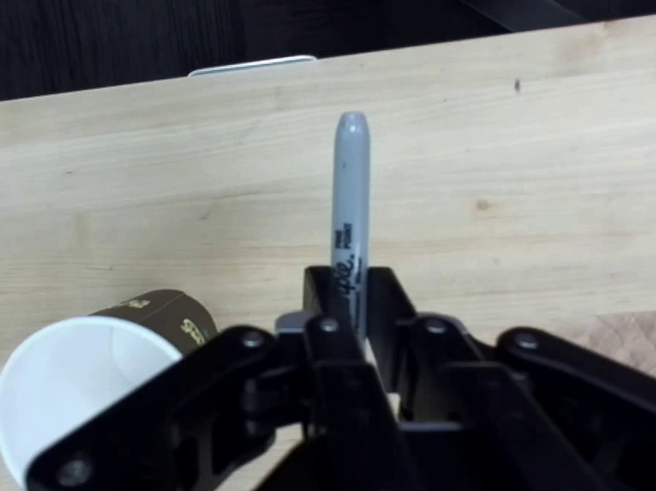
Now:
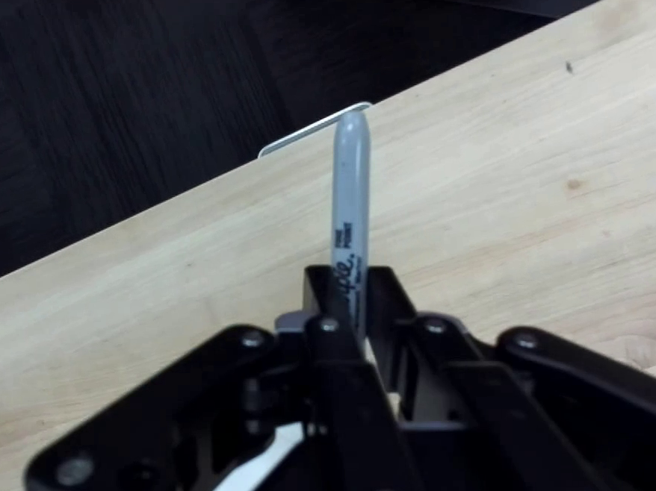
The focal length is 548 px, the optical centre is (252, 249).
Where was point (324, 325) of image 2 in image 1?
on the gripper
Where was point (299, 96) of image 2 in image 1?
[260, 33]
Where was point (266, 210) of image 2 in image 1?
[170, 138]
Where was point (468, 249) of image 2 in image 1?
hidden
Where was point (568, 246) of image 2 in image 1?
[458, 264]
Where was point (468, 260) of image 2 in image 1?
hidden
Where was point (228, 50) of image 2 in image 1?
out of view
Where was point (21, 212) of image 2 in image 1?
out of view
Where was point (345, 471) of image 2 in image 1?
on the gripper
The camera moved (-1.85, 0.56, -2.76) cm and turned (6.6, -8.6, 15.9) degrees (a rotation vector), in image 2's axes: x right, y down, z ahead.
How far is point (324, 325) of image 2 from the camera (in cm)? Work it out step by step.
In image 1: it moves with the camera, so can't triangulate
Estimated depth ≈ 12.7 cm
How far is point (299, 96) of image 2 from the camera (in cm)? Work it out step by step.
In image 1: (260, 33)
Lens distortion: small
Without the rotation = (260, 33) rotated by (-6.6, 8.6, -15.9) degrees = (291, 96)
Disparity in x = 291 − 299 = -8 px, too small to triangulate
Estimated depth ≈ 118.5 cm
